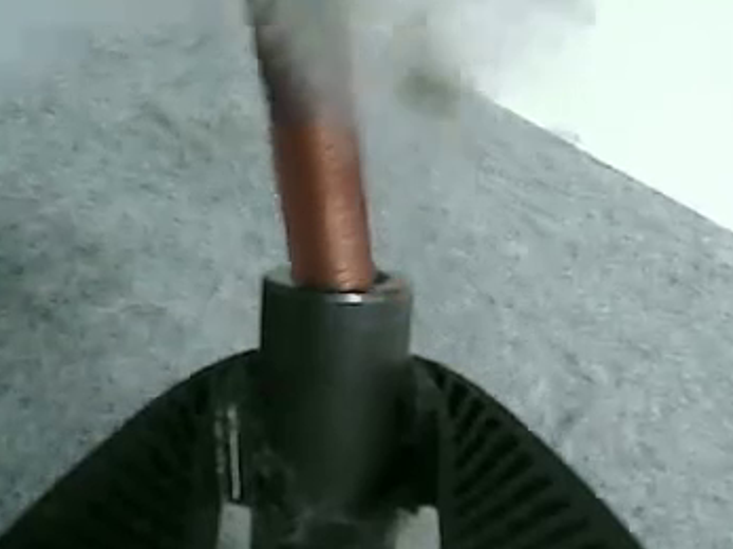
Tell me how much more distant pixel [662, 381] is than pixel [13, 307].
1: 1.4 inches
2: 2.5 inches
2: 2.5 inches
What's the camera's distance to pixel [360, 446]?
1: 4.5 inches
2: 8.1 inches
1: 4.5 inches
Kindly provide the distance between pixel [231, 286] and pixel [360, 446].
1: 1.5 inches
2: 4.7 inches
3: 8.4 inches
4: 2.7 inches
3: 8.4 inches
Work out how far pixel [231, 286] is from the camera's viewpoint.
1: 5.8 inches
2: 12.7 inches
2: 12.7 inches
I want to know how far pixel [683, 290] is from the camera.
1: 16.0 inches
2: 113.3 inches
3: 59.0 inches
4: 30.7 inches
1: 16.0 inches
